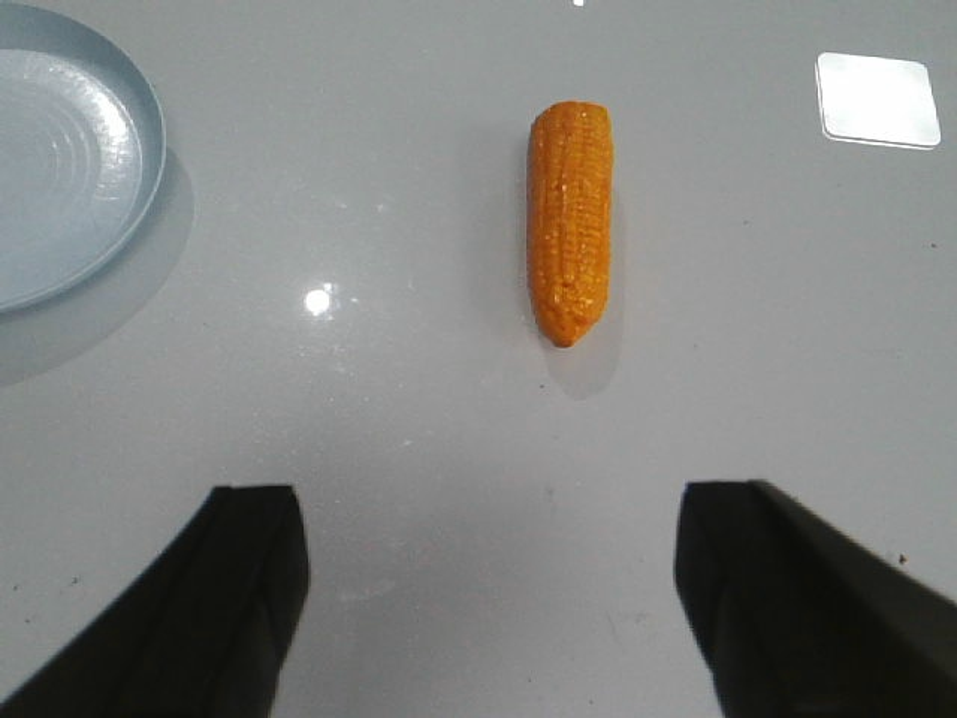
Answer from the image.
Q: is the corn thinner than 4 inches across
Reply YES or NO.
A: YES.
